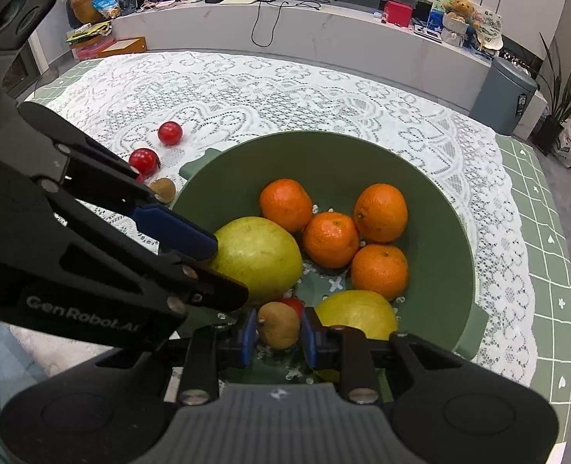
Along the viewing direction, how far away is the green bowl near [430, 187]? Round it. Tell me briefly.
Depth: 20 cm.

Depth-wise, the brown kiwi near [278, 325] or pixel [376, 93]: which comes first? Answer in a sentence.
It looks like the brown kiwi near [278, 325] is nearer.

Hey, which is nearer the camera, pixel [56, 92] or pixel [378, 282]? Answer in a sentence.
Pixel [378, 282] is closer.

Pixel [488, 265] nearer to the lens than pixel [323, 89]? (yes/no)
Yes.

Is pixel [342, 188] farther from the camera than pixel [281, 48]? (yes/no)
No.

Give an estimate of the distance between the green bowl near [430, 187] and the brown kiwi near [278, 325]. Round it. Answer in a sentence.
I get 15 cm.

